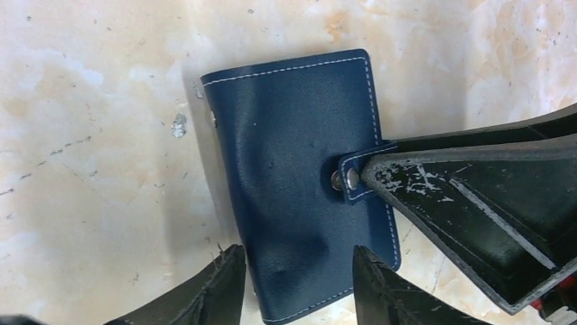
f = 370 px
Centering the tool tip on the blue wallet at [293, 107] calls for a sideways translation of 0.2 cm to the left.
The remaining forward travel before the fingers are even with the blue wallet is 4.5 cm.
